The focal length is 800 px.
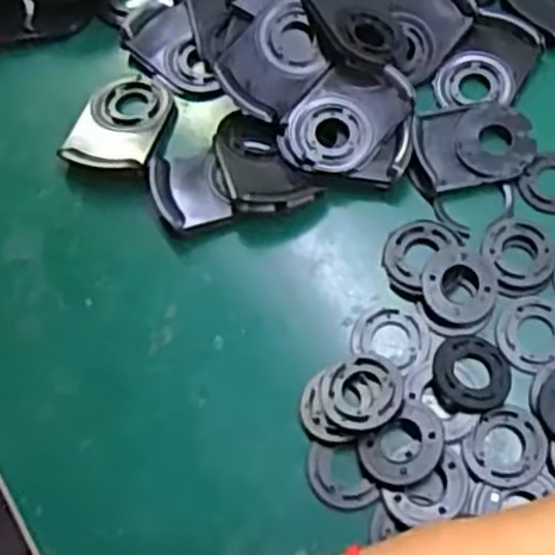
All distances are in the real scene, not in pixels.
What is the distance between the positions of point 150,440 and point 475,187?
239 millimetres

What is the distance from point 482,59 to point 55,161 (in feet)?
0.95

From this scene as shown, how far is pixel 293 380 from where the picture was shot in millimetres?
463

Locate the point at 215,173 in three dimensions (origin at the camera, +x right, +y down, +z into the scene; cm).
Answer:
(-3.8, -6.7, 51.3)

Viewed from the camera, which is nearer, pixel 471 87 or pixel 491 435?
pixel 491 435

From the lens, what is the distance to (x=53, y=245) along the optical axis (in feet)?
1.70

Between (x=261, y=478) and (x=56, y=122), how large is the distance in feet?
0.90

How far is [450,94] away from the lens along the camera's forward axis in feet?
1.71

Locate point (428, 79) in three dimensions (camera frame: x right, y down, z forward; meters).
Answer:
(0.102, -0.135, 0.527)

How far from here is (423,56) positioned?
526 mm

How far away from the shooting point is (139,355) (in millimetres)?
480

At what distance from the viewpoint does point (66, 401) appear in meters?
0.48

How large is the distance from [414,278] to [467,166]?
84 mm

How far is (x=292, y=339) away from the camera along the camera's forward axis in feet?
1.55

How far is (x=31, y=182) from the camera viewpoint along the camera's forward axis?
532 mm

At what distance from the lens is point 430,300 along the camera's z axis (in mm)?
458

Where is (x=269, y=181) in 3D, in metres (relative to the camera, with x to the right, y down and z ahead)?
(-0.004, -0.061, 0.506)

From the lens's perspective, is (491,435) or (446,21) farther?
(446,21)

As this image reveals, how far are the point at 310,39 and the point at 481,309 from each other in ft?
0.68

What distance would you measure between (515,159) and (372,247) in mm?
108

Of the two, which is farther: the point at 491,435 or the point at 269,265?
the point at 269,265
